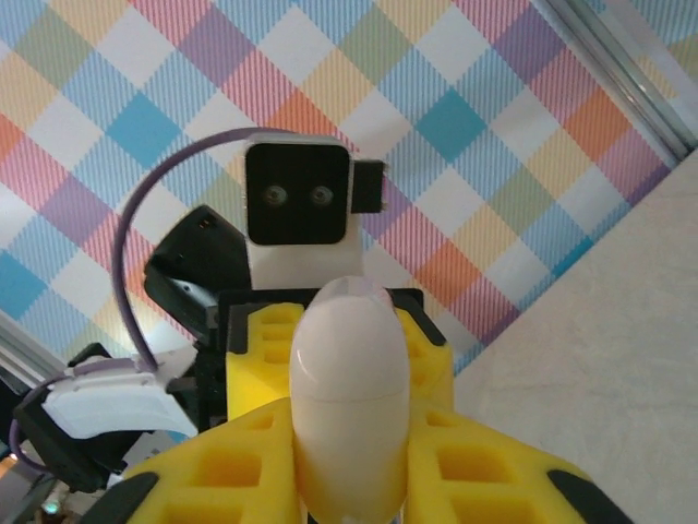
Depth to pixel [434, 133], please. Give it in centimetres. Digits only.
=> 69.6
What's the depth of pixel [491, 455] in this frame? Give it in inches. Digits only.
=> 2.7
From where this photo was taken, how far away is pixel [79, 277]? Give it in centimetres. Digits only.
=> 71.5
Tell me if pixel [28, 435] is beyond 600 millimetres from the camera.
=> no
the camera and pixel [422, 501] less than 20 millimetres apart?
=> no
